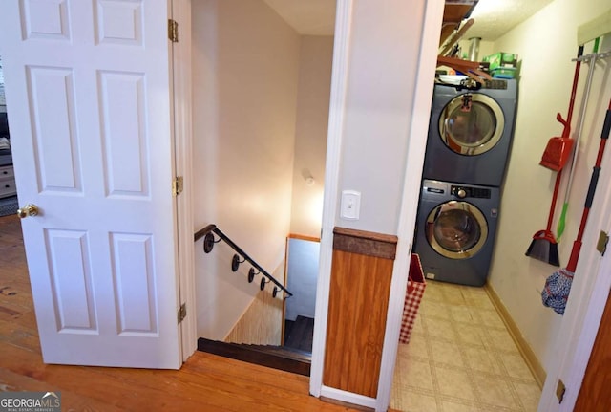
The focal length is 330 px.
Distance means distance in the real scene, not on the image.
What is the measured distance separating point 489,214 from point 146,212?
2.55m

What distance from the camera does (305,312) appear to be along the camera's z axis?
525 cm

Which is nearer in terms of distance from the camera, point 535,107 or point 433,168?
point 535,107

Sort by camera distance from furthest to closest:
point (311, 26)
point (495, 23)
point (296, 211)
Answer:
point (296, 211) → point (311, 26) → point (495, 23)

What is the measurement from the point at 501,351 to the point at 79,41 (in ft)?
9.35

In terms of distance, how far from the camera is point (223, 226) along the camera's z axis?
2465mm

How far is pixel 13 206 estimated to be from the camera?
13.8 feet

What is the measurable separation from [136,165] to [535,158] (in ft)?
8.08

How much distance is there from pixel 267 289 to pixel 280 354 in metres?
1.70

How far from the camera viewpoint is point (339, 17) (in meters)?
1.30

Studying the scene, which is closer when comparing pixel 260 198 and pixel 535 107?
pixel 535 107

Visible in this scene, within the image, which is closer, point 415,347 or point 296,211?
point 415,347

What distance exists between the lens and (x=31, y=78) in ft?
4.77

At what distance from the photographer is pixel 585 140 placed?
170 cm

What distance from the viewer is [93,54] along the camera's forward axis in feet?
4.74

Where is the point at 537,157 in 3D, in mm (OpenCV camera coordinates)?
(1558, -328, 2217)

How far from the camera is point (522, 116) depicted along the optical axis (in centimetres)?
248

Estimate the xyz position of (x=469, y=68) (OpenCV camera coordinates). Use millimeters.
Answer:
(1062, -892, 2137)

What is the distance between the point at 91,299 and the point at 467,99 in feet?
9.40

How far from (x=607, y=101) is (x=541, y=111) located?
698 millimetres

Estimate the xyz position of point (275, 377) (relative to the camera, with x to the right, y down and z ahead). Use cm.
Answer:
(-17, 95, 183)

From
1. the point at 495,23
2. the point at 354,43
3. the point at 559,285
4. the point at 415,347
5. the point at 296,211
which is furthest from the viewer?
the point at 296,211

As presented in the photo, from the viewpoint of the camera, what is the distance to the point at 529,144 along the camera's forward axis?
7.68 feet
